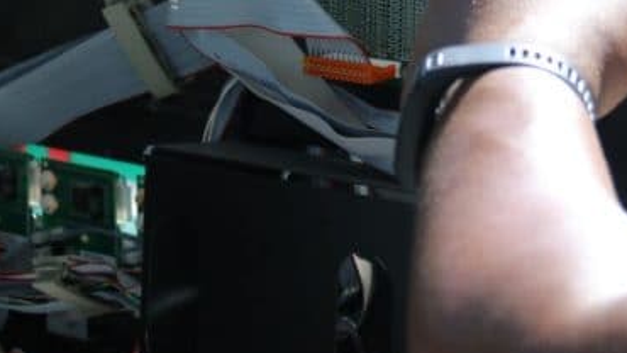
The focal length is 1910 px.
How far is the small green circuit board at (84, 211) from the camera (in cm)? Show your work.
Opposite edges: (42, 162), (129, 264)
True size ≈ 15.7 cm
Size in pixels = sqrt((129 - 42)^2 + (264 - 162)^2) = 134 px
Depth = focal length * true size / size in pixels = 1910 * 15.7 / 134 = 223.8 cm
